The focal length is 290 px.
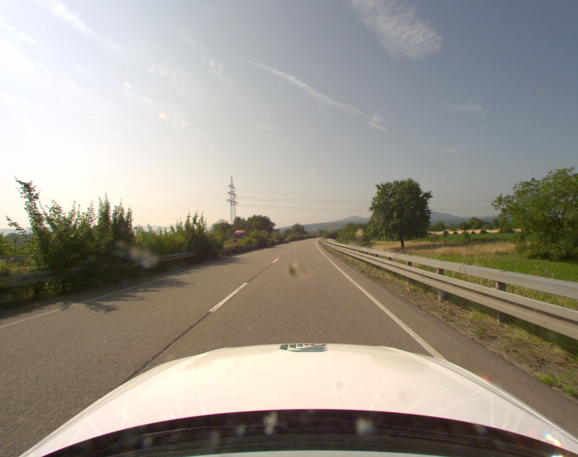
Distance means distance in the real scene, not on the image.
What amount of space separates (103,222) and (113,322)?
6.67 metres

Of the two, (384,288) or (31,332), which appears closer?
(31,332)

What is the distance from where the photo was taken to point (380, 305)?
6236mm

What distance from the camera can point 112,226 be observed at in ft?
36.8

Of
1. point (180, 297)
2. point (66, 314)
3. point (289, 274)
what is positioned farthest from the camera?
point (289, 274)

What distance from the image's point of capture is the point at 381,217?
64.9m

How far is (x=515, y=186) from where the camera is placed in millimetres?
42436

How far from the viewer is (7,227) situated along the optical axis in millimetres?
8067

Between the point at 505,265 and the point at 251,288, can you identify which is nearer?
the point at 251,288

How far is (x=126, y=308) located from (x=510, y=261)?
48.0 m

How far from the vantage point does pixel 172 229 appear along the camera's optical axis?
16077mm

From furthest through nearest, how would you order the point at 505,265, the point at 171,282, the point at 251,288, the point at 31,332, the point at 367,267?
the point at 505,265
the point at 367,267
the point at 171,282
the point at 251,288
the point at 31,332

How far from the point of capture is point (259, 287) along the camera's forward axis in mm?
9133

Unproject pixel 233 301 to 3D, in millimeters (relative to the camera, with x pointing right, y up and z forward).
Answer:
(-1370, -1779, 7132)

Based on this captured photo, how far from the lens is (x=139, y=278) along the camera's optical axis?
41.7 ft

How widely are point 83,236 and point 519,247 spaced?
5171 centimetres

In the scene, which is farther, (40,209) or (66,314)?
(40,209)

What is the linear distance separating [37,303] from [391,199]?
7069 centimetres

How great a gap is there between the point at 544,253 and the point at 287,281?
44951 mm

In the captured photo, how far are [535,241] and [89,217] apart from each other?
48785mm

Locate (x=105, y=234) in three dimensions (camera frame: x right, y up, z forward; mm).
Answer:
(-6674, -234, 10777)

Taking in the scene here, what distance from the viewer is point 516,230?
137ft

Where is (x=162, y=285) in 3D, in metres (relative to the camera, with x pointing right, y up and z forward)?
(-4.37, -1.95, 10.06)
